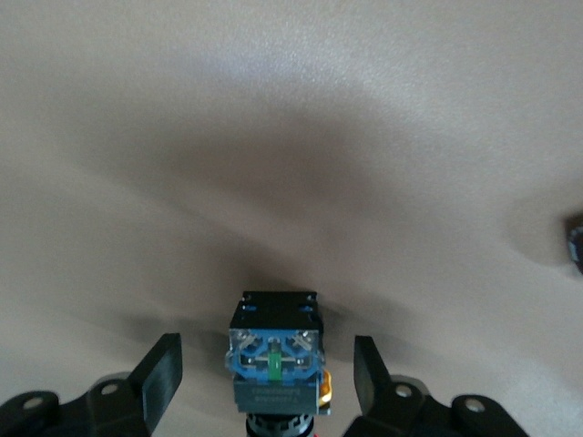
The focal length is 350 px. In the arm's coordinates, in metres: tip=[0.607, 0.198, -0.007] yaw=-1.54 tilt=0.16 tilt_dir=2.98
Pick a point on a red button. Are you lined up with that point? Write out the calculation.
Red button: at (273, 360)
Where the gripper would land: (270, 348)
Gap right in the picture: about 0.005 m
Gap up in the picture: about 0.017 m, after correcting for the viewing angle (in raw pixels, the point is below the landing spot)
Picture right, in the arm's axes = (cos(yaw), sin(yaw)) = (cos(-1.54), sin(-1.54)) = (0.031, -1.000)
Picture up, in the arm's axes = (-sin(yaw), cos(yaw)) = (1.000, 0.031)
Move = gap right * picture right + gap up * picture up = 0.005 * (0.031, -1.000) + 0.017 * (1.000, 0.031) = (0.017, -0.004) m
Goal = tip + move = (0.607, 0.198) + (0.017, -0.004) = (0.624, 0.194) m
Distance to move = sqrt(0.017^2 + (-0.004)^2) = 0.017 m
Lined up (within 0.02 m)? 0.017 < 0.02, so yes
